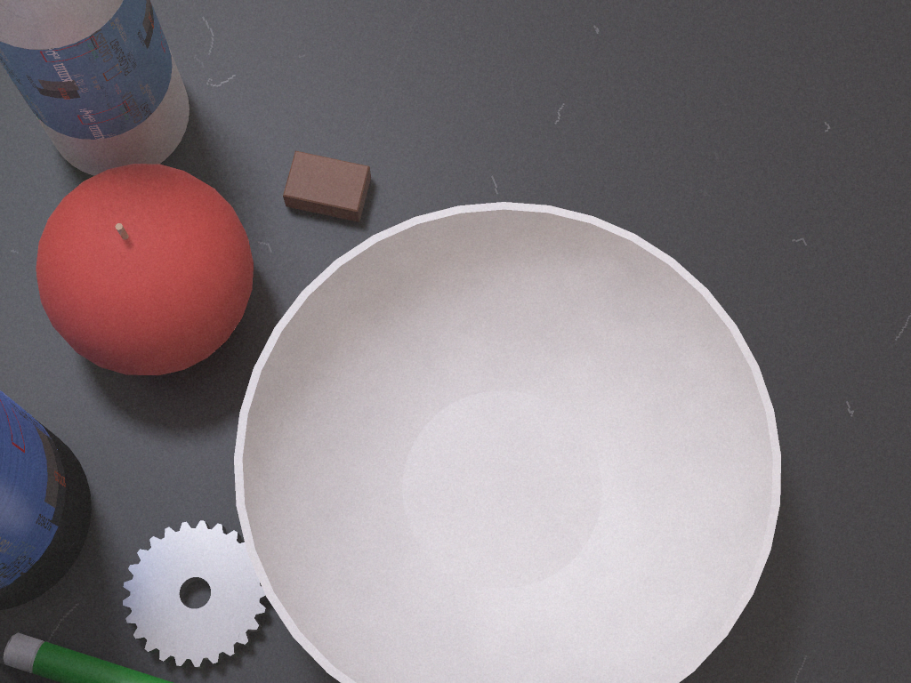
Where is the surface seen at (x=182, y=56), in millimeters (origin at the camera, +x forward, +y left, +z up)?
(623, 117, 123)

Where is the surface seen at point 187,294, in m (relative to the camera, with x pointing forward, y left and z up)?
(0.524, 0.097, 0.017)

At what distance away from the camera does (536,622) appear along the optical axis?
0.55 m

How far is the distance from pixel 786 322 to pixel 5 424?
30.8cm

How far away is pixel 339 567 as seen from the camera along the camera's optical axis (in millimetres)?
543

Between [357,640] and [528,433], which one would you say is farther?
[528,433]

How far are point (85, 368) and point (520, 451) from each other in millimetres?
178

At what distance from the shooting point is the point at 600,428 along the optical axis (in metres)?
0.57

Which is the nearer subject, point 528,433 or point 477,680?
point 477,680

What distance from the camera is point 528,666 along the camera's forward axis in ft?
1.75

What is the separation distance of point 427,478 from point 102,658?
5.57 inches

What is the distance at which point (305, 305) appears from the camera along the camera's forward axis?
529mm

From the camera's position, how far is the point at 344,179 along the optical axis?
0.59 metres

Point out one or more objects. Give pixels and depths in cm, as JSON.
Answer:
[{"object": "block", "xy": [326, 186], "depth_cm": 59.3}]

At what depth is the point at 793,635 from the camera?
0.56 metres

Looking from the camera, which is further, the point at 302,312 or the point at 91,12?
the point at 302,312

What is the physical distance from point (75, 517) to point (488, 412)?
0.16 meters

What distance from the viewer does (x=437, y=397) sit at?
0.58 metres
